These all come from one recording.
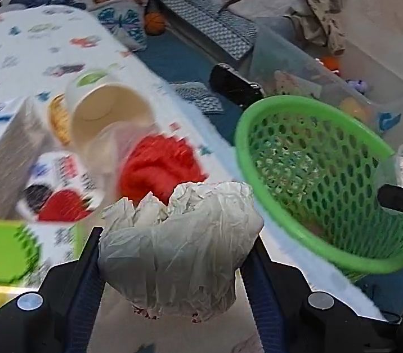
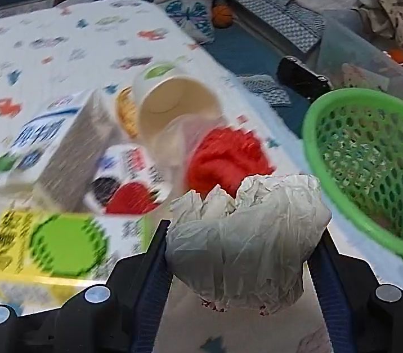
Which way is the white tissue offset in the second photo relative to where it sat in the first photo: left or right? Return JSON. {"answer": "right"}
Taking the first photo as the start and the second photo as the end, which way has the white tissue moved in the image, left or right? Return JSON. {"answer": "right"}
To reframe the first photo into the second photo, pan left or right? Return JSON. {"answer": "left"}
